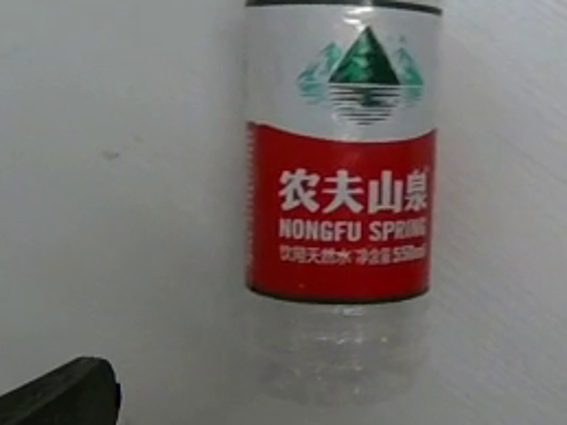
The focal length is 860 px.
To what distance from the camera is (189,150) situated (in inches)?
12.84

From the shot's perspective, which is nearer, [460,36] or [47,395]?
[47,395]

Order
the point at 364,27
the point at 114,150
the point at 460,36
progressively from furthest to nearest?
1. the point at 114,150
2. the point at 460,36
3. the point at 364,27

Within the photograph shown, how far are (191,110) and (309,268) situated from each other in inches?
3.63

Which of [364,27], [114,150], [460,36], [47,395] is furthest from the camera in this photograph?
[114,150]

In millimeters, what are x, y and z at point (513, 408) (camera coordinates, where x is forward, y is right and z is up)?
(322, 89, -76)

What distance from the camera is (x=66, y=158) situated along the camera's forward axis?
1.093 feet

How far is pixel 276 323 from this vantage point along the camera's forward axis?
27.0cm

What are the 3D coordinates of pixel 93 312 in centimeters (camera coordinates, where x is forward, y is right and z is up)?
(34.0, -7.3, -3.9)

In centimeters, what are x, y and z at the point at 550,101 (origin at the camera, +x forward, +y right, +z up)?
(30.5, 9.6, 4.0)

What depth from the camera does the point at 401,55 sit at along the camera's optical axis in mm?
255

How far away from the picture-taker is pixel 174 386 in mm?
340

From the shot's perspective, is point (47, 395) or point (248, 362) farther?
point (248, 362)

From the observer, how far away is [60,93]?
0.330 m

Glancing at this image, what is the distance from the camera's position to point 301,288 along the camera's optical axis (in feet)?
0.862

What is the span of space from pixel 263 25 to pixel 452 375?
0.150m

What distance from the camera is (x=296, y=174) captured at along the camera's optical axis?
260mm

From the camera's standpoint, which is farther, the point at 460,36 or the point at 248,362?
the point at 248,362

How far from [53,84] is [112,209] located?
0.050 m

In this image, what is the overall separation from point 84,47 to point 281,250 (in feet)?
0.386

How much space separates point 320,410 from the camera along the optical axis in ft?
1.093

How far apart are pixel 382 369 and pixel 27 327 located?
14.9 cm

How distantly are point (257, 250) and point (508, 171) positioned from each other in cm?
10.1
